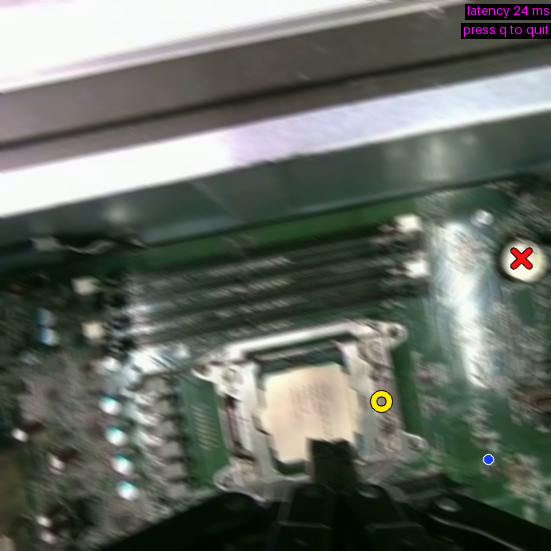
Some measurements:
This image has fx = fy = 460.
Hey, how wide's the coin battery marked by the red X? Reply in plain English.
The span of the coin battery marked by the red X from edge to edge is 24 mm.

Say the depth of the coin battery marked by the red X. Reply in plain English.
By my estimate, the coin battery marked by the red X is 214 mm from the camera.

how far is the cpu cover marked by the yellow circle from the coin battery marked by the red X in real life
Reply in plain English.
The distance separating the coin battery marked by the red X and the cpu cover marked by the yellow circle is roughly 95 mm.

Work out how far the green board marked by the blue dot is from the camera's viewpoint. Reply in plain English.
In camera coordinates, the green board marked by the blue dot has a depth of 221 mm.

